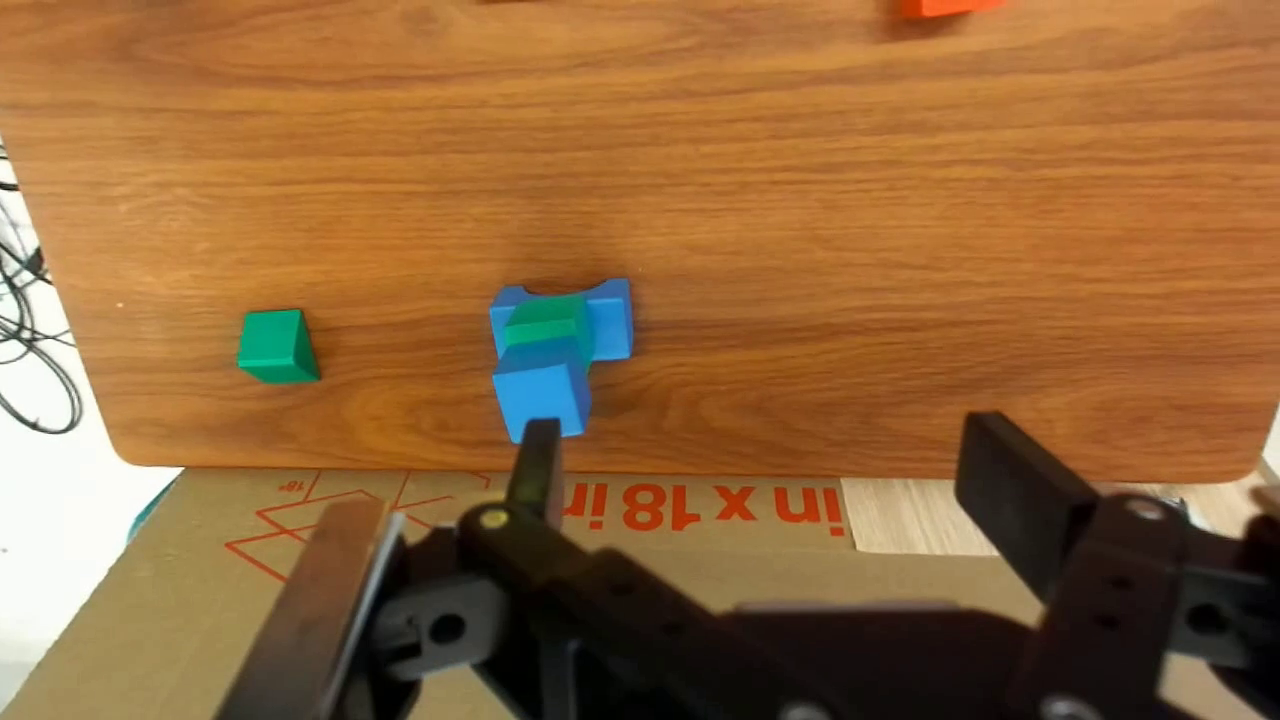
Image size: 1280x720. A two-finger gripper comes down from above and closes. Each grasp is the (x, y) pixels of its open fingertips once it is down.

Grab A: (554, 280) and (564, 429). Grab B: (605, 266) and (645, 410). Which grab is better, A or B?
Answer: A

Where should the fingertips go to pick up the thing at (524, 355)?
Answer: [[551, 286], [562, 422]]

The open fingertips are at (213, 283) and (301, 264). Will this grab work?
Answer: No

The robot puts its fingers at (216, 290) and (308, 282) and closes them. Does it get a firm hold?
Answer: No

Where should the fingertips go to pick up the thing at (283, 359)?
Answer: [[229, 339], [337, 357]]

